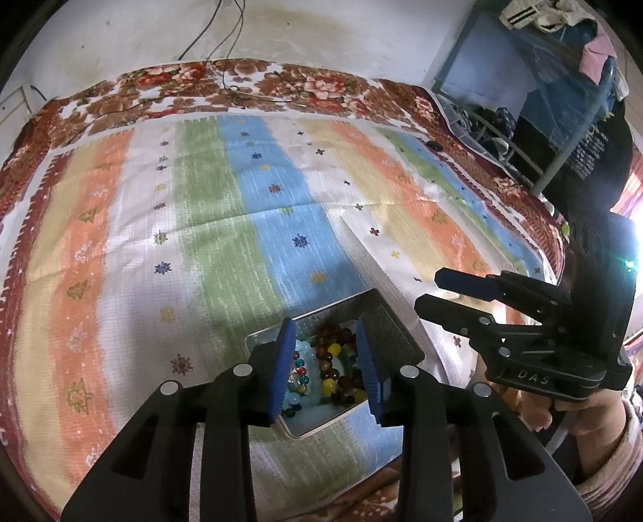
In camera coordinates, the surface at x=392, y=74 has a depth of 982 mm.
In camera coordinates, the surface at x=438, y=90 has a depth of 1102 mm.
In camera coordinates, the surface at x=295, y=260 has a depth of 324 mm.
In camera coordinates, the surface at x=128, y=306 has a depth of 208 mm.
In camera coordinates, the surface at x=192, y=137 has a depth of 430 mm.
